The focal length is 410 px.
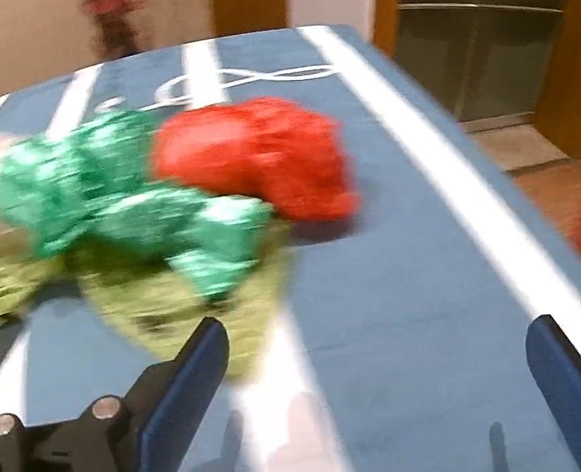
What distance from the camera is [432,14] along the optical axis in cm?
115.7

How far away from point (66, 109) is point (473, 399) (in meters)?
0.386

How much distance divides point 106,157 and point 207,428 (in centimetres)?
12.9

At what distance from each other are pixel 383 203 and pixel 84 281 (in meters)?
0.157

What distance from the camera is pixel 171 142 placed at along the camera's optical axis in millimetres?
203

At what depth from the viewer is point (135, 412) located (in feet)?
0.248

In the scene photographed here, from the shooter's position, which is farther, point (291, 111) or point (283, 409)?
point (291, 111)

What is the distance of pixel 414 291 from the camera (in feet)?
0.579

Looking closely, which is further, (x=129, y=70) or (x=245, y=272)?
(x=129, y=70)

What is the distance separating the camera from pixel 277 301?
17.9 centimetres

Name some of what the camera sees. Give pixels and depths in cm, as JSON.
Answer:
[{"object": "blue striped table", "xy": [416, 312], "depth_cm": 16.8}]

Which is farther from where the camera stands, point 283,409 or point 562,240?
point 562,240

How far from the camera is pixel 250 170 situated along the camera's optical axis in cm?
19.1

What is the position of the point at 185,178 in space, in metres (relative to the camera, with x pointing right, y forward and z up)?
(-0.051, 0.195, 0.027)

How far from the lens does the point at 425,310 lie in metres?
0.169

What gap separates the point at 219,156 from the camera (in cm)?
19.2

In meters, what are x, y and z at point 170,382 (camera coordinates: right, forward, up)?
(-0.028, 0.085, -0.032)

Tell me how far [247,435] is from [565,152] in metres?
1.792
